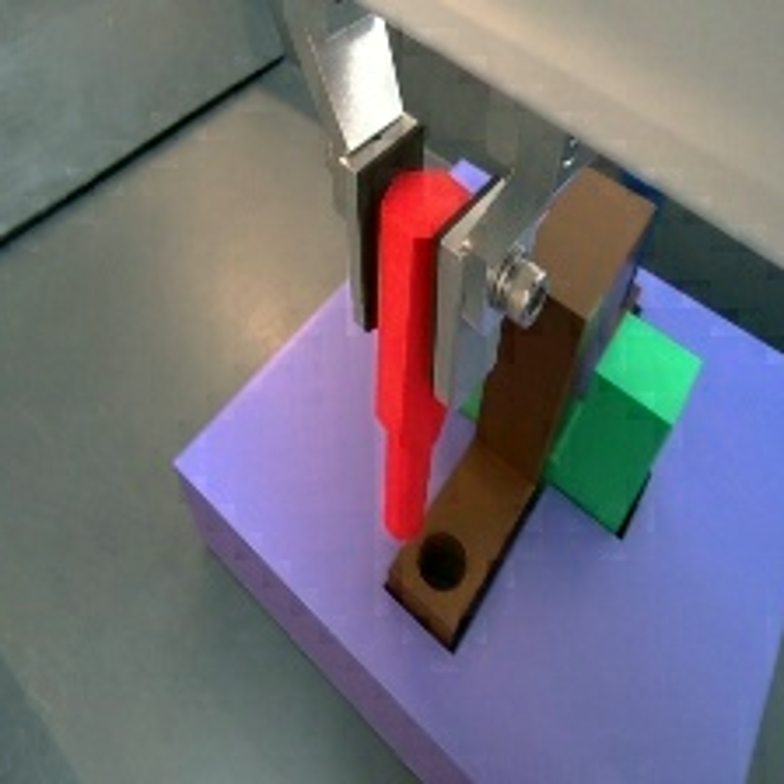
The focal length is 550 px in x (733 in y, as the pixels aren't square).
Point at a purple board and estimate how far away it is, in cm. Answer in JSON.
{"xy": [593, 726], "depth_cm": 19.2}
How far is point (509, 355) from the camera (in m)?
0.20
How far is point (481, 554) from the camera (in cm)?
21.0
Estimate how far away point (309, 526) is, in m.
0.22
